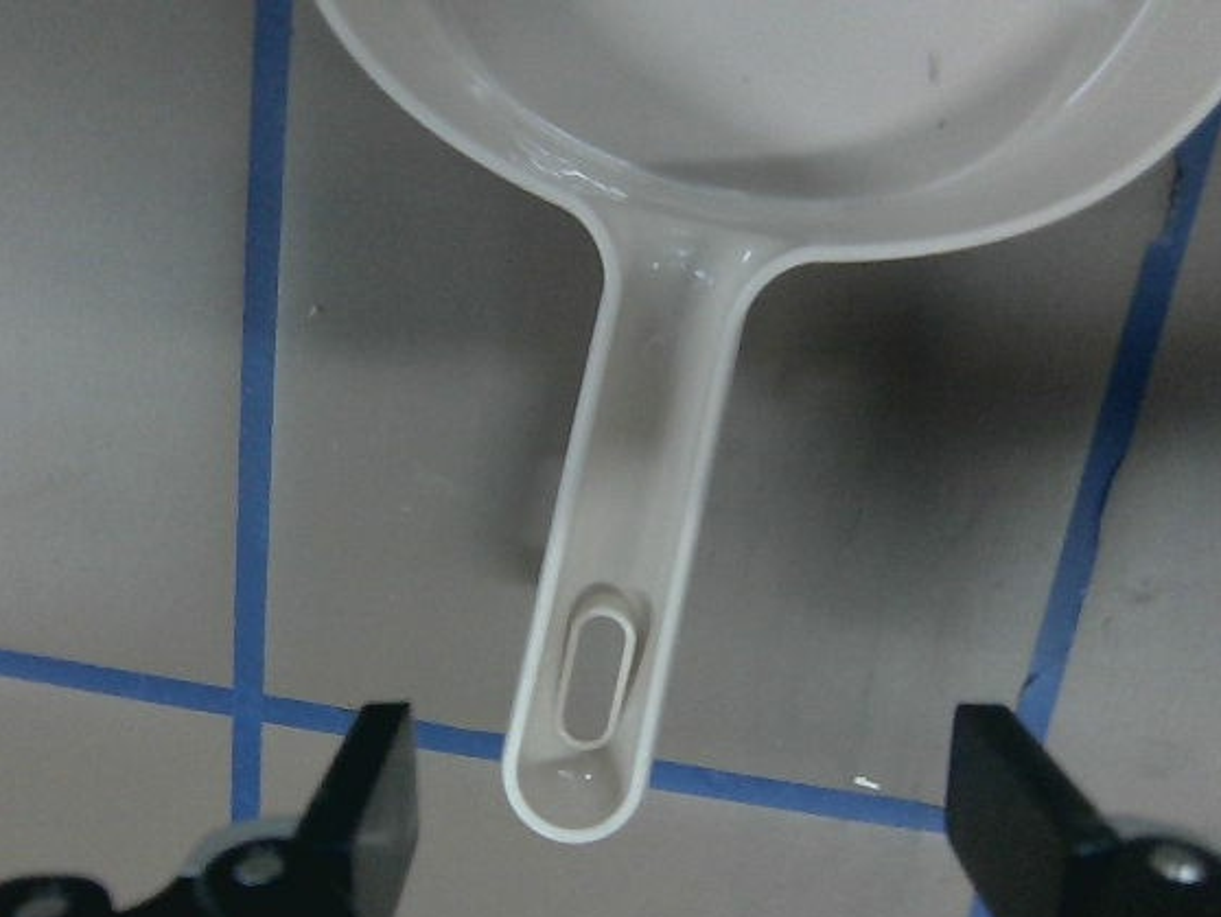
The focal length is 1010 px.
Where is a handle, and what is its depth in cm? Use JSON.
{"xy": [683, 283], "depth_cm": 25.3}
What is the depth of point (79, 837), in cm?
33.1
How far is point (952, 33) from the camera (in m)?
0.249
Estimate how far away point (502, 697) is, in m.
0.311
